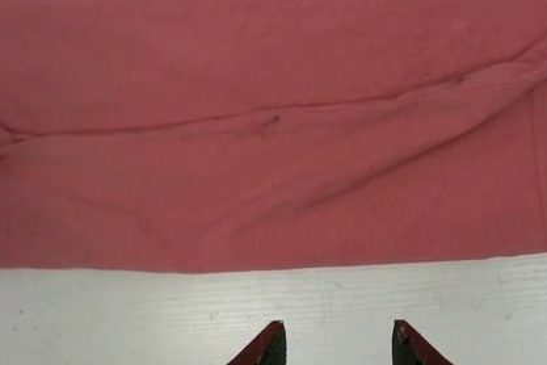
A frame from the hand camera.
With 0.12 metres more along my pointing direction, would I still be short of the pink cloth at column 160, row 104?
yes
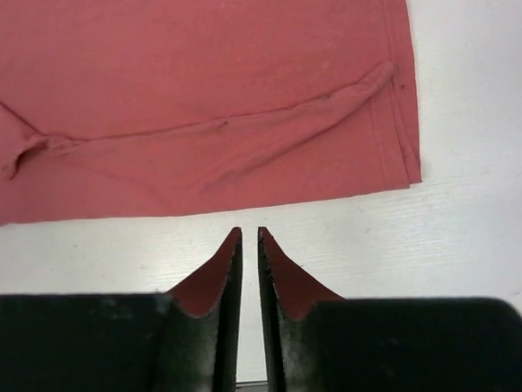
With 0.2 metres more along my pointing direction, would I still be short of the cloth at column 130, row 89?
yes
